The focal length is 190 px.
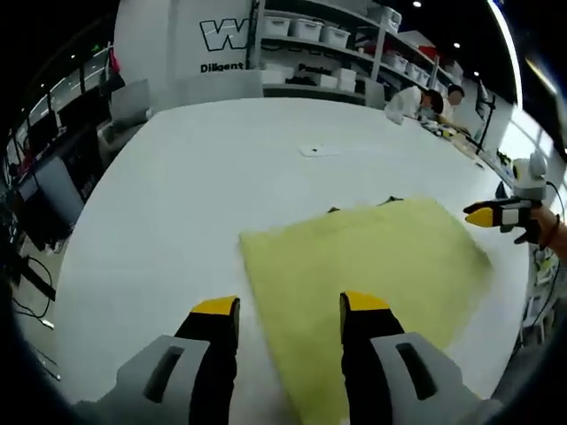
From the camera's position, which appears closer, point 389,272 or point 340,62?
point 389,272

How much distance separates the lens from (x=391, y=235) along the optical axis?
0.217 metres

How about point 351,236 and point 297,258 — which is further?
point 351,236

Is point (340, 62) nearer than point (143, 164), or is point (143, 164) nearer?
point (143, 164)

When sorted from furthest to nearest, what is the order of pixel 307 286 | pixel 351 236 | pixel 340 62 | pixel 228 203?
pixel 340 62
pixel 228 203
pixel 351 236
pixel 307 286

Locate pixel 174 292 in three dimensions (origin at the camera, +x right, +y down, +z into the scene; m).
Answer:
(-0.109, 0.076, 0.144)

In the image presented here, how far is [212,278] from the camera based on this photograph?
0.162 m

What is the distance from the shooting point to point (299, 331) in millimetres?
134

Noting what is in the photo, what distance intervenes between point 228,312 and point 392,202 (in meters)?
0.278

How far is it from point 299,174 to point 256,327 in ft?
0.752

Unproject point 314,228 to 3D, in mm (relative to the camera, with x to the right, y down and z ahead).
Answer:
(30, 18, 215)

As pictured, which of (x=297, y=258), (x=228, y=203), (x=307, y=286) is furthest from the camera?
(x=228, y=203)

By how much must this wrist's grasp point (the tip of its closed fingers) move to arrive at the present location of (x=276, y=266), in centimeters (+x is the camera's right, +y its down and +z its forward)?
(-0.8, 0.1, 5.1)

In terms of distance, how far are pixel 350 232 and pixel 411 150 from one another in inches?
18.64

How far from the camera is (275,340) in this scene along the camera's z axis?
12.7cm

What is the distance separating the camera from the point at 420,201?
0.923ft

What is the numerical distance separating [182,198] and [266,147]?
19.8 cm

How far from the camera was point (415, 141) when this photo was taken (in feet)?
1.937

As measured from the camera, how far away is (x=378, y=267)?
182 mm

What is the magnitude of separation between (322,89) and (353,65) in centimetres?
111.2

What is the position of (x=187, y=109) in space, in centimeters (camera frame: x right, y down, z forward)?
(-41.1, -42.5, 60.2)

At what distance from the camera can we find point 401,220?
0.238m

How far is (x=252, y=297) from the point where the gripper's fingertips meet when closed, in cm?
4.9

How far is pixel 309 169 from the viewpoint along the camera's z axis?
31.1 cm

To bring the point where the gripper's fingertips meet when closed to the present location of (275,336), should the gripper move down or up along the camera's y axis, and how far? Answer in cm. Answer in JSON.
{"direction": "down", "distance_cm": 5.0}

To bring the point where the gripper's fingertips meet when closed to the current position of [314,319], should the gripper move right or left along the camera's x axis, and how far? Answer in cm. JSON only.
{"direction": "right", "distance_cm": 2.6}

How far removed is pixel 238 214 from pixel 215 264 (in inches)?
2.83
